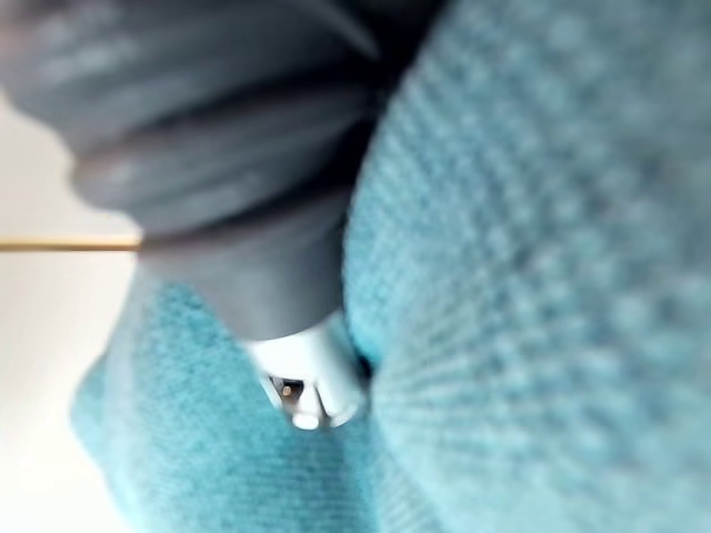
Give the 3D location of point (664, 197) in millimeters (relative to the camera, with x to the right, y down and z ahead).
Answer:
(23, -6, 23)

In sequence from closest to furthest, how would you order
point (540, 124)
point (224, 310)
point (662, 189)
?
point (662, 189) < point (540, 124) < point (224, 310)

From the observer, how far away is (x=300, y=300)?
0.069 metres

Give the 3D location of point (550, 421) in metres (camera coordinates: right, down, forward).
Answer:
(0.022, 0.015, 0.036)

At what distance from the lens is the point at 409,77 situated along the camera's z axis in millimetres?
57

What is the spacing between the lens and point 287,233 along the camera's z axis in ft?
0.199

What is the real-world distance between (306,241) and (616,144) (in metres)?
0.047

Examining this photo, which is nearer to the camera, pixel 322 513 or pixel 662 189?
pixel 662 189

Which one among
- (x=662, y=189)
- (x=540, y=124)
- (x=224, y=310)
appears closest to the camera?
(x=662, y=189)

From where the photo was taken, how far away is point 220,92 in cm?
4.8

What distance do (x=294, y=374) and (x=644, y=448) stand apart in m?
0.061

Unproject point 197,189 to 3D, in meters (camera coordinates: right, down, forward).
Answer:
(-0.024, -0.015, 0.054)

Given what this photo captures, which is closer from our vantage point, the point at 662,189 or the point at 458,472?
the point at 662,189

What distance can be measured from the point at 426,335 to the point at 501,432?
0.054ft

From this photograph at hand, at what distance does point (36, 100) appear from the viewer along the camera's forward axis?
1.79 inches

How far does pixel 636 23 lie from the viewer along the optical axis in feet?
0.082

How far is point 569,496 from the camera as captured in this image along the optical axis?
0.032 m

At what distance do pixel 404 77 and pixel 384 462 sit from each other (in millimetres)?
75

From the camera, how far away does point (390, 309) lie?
0.062 metres

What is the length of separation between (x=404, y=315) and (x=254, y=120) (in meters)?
0.039

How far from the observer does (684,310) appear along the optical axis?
0.023 meters

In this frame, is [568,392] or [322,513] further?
[322,513]

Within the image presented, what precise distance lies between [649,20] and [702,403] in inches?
1.12
